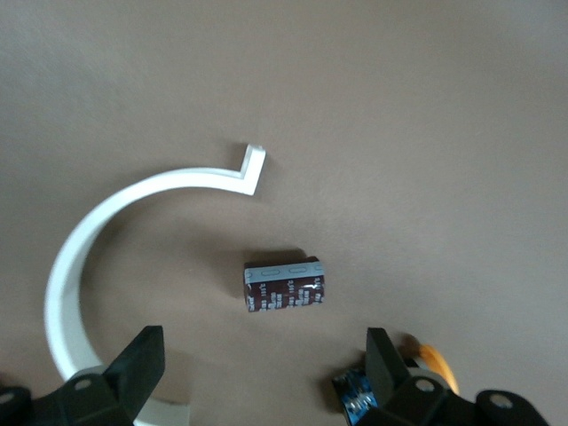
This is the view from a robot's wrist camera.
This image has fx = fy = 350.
Please tell me if, in the camera image, the end effector must shift up or down to be aimed at the capacitor at pixel (284, 286).
A) down
B) up
B
Tell me the along-axis distance from the gripper's tips to the capacitor at pixel (284, 286).
A) 60 millimeters
B) 154 millimeters
C) 37 millimeters
D) 96 millimeters
C
Give the horizontal offset in the image from the fingertips to the capacitor at pixel (284, 286).
right by 9 millimeters
